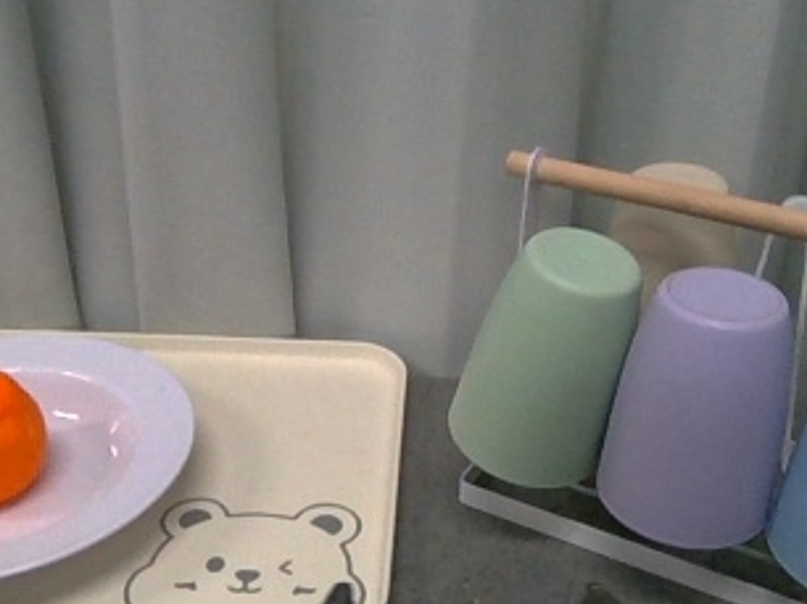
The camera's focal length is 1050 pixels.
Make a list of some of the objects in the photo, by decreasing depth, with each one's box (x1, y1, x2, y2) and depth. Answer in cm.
1. green plastic cup: [448, 227, 641, 488]; 47.5 cm
2. purple cup: [596, 266, 794, 551]; 42.8 cm

